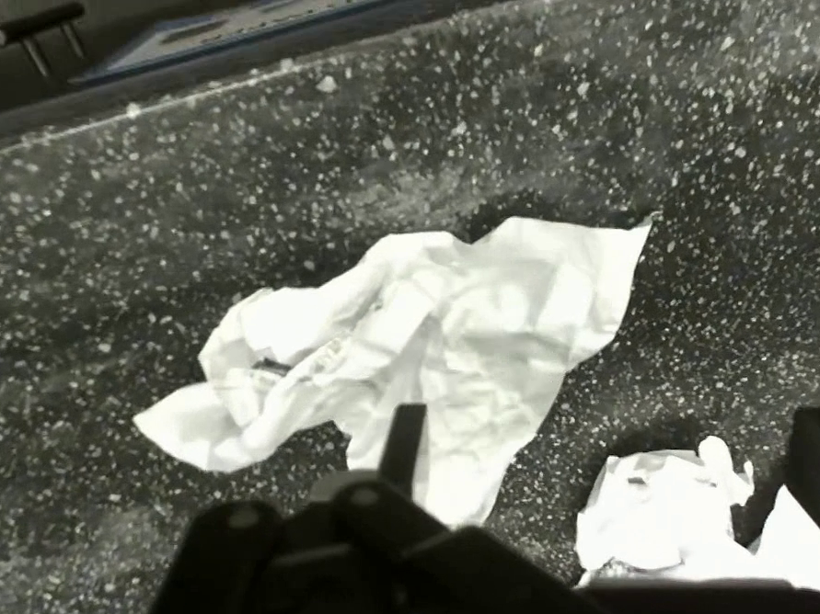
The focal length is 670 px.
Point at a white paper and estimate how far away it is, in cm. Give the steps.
Location: (657, 517)
Opposite edges: (579, 514), (730, 506)
Apparent size = √((730 − 579)² + (514 − 506)²) = 151 px
True size ≈ 6.4 cm
Depth = focal length × true size ÷ apparent size = 670 × 6.4 ÷ 151 = 28.4 cm
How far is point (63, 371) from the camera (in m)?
0.23
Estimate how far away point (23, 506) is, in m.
0.26
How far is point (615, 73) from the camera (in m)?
0.21
